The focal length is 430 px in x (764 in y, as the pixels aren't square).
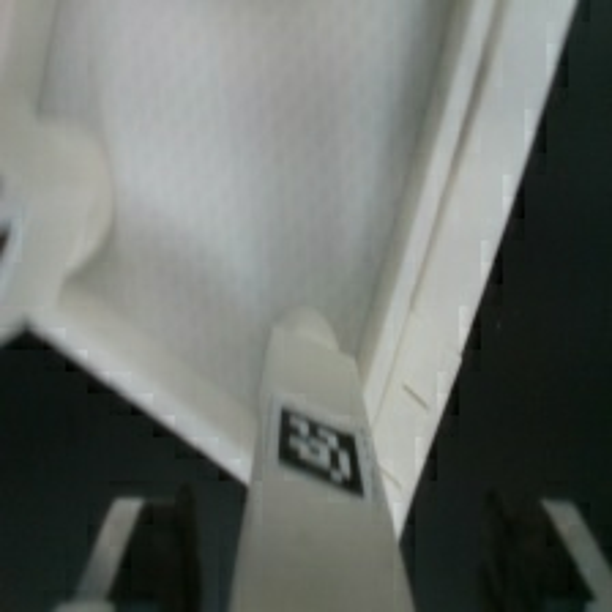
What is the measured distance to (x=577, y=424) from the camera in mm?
197

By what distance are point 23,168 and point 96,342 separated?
0.046m

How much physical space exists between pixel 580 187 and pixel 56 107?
0.217 metres

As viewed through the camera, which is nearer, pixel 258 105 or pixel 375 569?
pixel 375 569

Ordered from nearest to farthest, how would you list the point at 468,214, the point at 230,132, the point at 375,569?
the point at 375,569, the point at 468,214, the point at 230,132

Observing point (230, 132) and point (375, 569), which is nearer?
point (375, 569)

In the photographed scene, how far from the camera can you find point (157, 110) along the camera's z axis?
0.174 meters

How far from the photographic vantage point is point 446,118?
0.152m

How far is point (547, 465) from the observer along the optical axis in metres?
0.199

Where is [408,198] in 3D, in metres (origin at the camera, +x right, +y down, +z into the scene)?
(0.039, -0.023, 0.172)

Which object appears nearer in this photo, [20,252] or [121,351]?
[20,252]

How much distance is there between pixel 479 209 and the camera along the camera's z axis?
155 millimetres

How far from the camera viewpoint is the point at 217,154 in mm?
177

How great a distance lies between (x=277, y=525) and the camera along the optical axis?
8.3 centimetres

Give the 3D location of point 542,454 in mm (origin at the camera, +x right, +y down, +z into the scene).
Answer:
(106, 40, 198)

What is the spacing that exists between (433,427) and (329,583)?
0.318 feet

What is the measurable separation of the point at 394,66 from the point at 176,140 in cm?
9.0

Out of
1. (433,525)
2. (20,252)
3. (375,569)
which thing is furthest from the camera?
(433,525)

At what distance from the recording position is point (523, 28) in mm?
148

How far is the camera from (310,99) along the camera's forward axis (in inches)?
6.89

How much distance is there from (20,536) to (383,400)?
0.167 metres

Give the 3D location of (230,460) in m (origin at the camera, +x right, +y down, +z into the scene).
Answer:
(-0.030, 0.034, 0.164)

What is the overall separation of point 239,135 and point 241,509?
0.308 ft
